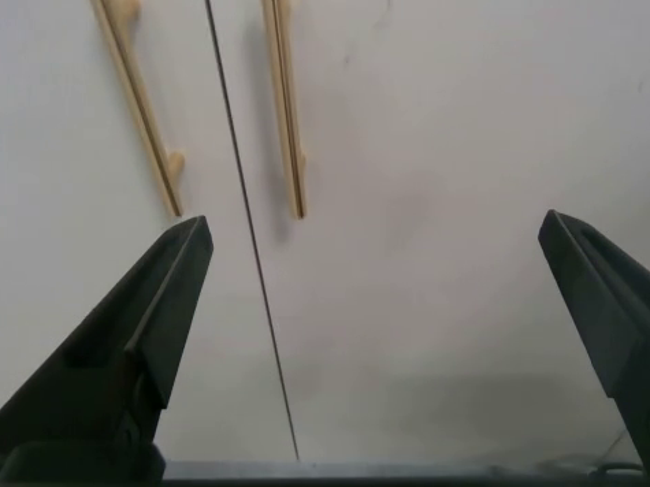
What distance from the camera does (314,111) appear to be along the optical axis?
0.262m

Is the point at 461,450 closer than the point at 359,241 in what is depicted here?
No

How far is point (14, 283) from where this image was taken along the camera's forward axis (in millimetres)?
375

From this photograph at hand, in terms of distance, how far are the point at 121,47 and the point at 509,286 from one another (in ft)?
1.030

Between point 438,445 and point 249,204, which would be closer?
point 249,204

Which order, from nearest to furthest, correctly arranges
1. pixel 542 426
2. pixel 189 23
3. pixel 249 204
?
pixel 189 23
pixel 249 204
pixel 542 426

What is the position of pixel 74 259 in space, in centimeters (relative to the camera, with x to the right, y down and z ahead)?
(-19.3, 1.2, 35.4)

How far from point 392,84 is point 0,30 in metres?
0.207

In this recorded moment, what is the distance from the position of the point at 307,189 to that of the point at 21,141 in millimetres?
179

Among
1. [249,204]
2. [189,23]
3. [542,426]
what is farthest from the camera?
[542,426]

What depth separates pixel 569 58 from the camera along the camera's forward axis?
234 millimetres

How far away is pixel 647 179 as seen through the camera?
28.2cm

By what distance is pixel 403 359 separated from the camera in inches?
17.30

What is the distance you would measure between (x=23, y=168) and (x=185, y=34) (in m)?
0.150

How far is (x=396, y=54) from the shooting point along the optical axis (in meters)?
0.237

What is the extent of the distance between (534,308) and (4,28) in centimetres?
40.9

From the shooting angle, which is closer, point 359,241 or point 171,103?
point 171,103

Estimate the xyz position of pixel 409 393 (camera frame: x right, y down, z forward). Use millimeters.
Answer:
(95, 166, 489)

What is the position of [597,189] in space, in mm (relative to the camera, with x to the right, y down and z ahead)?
(183, -36, 289)

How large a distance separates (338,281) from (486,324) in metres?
0.145

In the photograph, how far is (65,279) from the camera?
37.0 centimetres

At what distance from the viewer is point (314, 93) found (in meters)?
0.254

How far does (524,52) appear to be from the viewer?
0.233 m
